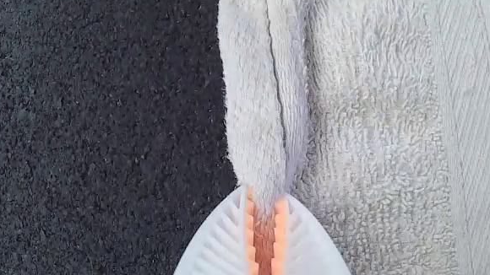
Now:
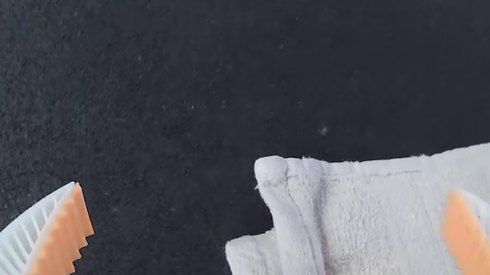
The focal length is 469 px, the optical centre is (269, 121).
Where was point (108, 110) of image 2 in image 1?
out of view
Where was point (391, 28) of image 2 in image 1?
out of view
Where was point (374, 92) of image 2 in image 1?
out of view
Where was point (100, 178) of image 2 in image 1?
out of view
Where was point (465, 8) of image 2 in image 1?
out of view
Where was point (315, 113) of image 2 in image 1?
out of view
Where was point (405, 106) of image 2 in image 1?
out of view
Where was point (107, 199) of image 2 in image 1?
out of view
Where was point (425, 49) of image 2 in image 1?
out of view
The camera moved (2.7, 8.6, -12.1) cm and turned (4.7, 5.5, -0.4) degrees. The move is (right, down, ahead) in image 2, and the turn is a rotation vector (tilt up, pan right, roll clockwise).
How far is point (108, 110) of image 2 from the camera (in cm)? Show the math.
Match in image 1: out of view, so can't triangulate
Depth by eye ≈ 21.6 cm
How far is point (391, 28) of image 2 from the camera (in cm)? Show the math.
Match in image 1: out of view, so can't triangulate
Depth by eye ≈ 24.8 cm
